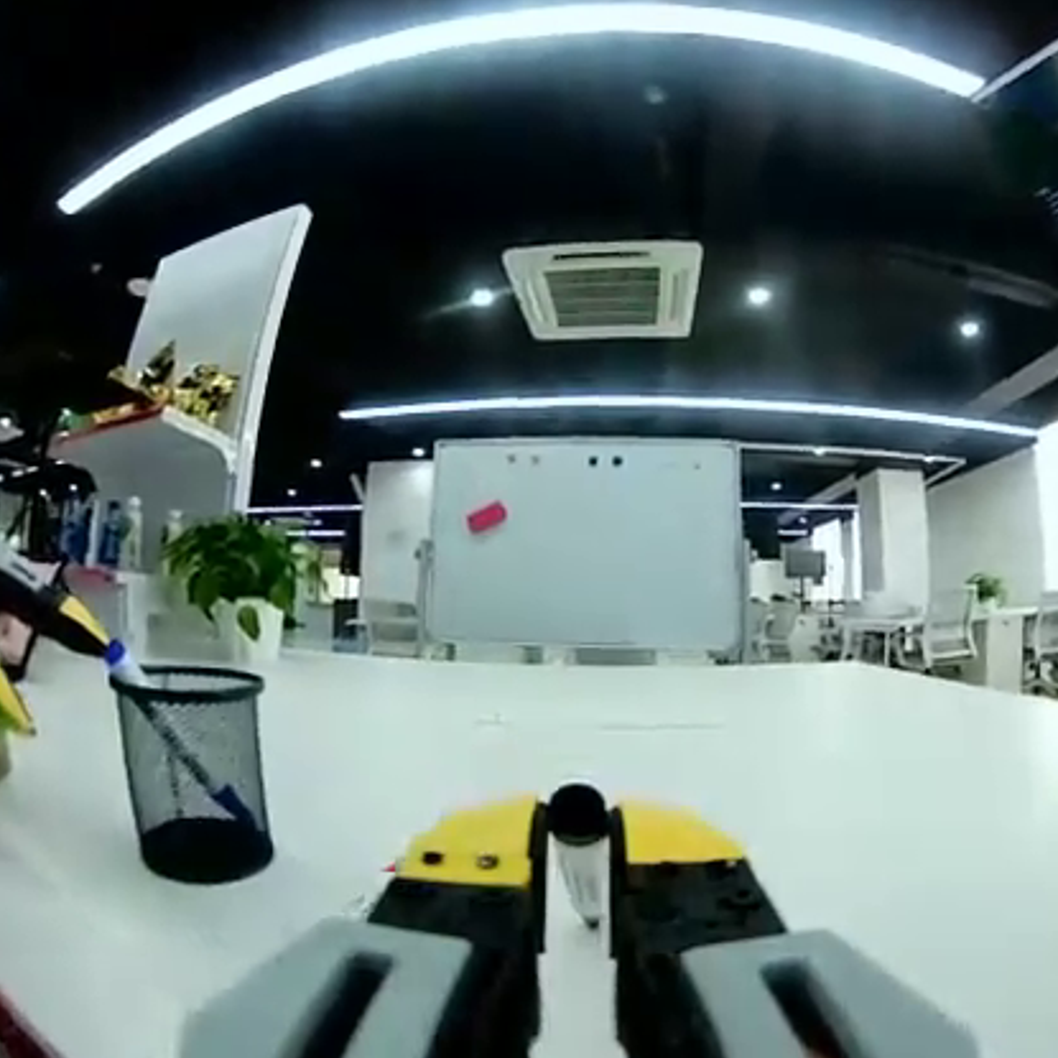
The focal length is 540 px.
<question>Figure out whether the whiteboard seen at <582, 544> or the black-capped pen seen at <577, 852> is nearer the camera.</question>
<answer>The black-capped pen is closer.</answer>
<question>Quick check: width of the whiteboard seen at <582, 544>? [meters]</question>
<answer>Approximately 0.588 m.</answer>
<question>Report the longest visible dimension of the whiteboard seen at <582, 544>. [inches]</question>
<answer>close to 35.7 in</answer>
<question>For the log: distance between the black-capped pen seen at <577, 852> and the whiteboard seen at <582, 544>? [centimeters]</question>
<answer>approx 137.8 cm</answer>
